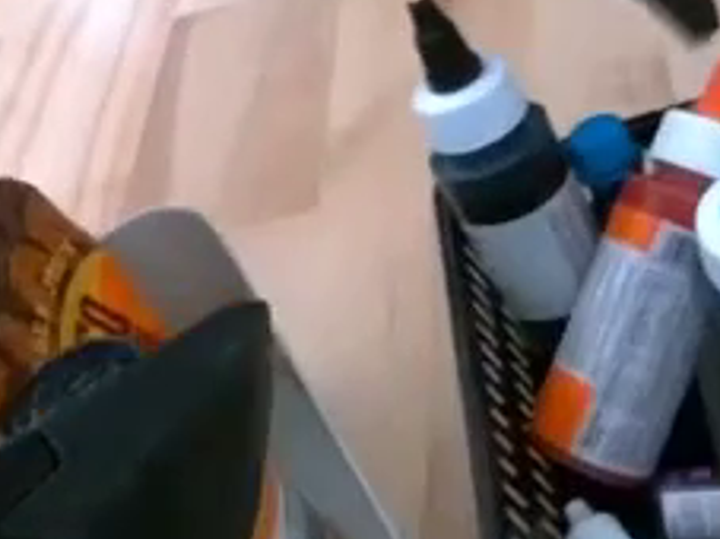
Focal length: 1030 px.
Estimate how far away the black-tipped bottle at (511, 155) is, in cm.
27.2
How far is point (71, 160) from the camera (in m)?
0.473
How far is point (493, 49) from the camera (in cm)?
42.7
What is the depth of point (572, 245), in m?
0.280
